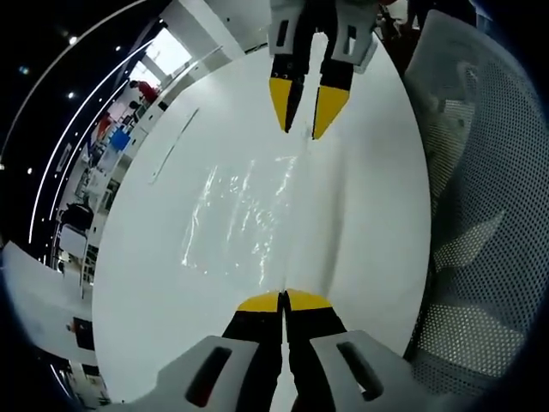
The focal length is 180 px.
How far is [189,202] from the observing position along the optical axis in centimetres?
29.6

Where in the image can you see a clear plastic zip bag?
[244, 215]

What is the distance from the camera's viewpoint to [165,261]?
0.873 ft

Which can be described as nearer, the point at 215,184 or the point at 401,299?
the point at 401,299

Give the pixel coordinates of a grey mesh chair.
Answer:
(480,215)

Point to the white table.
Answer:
(370, 215)

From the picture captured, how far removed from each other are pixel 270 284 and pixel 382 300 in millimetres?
111

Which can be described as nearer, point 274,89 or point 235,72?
point 274,89

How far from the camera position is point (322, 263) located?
16.3 cm

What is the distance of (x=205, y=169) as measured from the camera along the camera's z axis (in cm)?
31.4

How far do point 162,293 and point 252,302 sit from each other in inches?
10.22

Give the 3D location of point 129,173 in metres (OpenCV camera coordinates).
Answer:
(-0.753, -0.166, 0.677)

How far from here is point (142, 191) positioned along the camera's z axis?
1.484 ft

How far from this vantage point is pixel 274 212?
0.210 meters

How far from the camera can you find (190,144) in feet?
1.321

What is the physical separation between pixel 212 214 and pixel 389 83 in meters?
0.368

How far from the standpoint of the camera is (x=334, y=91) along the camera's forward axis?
0.359 ft

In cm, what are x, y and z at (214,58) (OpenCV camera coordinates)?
(-124.0, -281.2, 243.2)

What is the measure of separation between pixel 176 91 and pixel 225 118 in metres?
3.002

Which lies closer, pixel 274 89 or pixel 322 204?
pixel 274 89
